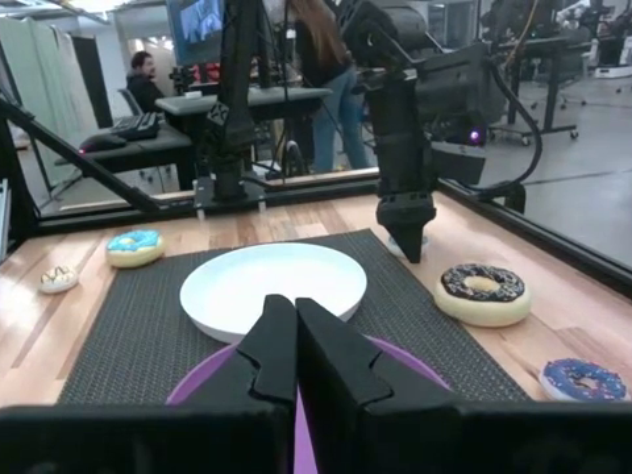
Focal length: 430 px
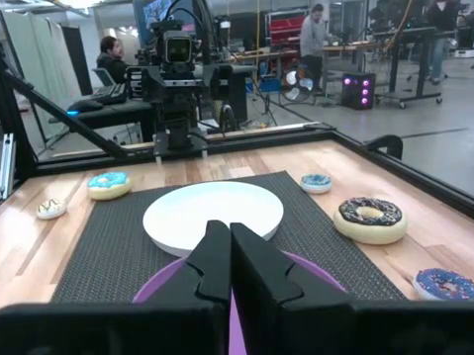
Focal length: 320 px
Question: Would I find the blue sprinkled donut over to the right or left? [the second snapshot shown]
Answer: right

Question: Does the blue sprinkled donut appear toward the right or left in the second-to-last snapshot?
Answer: right

